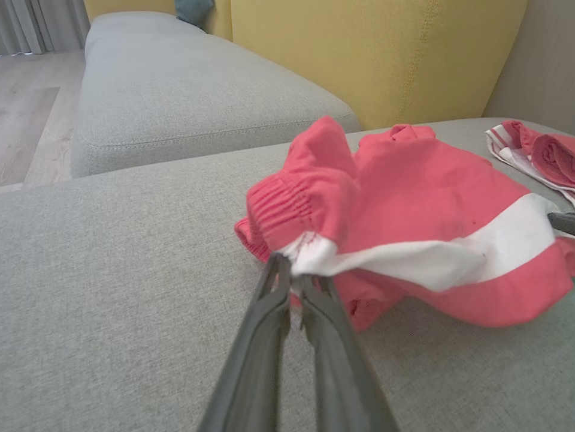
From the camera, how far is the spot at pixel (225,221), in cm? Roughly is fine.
Depth: 24 cm.
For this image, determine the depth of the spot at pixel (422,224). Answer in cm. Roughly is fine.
Depth: 17 cm.
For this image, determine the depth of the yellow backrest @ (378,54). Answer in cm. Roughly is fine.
Around 61 cm.
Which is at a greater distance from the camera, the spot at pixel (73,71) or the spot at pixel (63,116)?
The spot at pixel (73,71) sits farther back.
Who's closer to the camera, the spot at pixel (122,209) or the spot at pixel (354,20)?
The spot at pixel (122,209) is nearer.
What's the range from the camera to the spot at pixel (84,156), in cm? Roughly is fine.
Roughly 46 cm.
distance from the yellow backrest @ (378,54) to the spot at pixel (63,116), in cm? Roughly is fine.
It comes to 152 cm.
